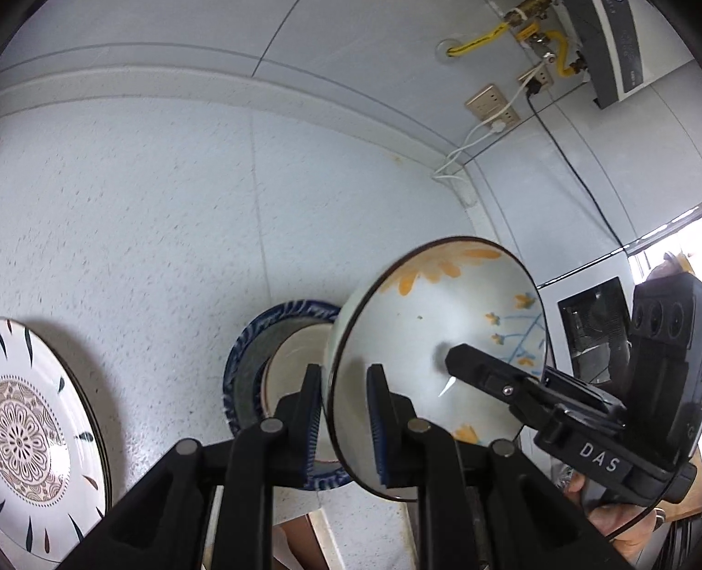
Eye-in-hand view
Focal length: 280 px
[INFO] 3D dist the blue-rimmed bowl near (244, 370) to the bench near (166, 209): 0.22 m.
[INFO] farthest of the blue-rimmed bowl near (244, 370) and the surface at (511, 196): The surface at (511, 196).
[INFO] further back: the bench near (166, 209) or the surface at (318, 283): The surface at (318, 283).
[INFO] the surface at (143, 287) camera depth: 0.24 m.
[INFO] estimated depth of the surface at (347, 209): 0.46 m.
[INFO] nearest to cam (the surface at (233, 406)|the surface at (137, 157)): The surface at (233, 406).
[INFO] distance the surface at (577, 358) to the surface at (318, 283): 0.64 m.
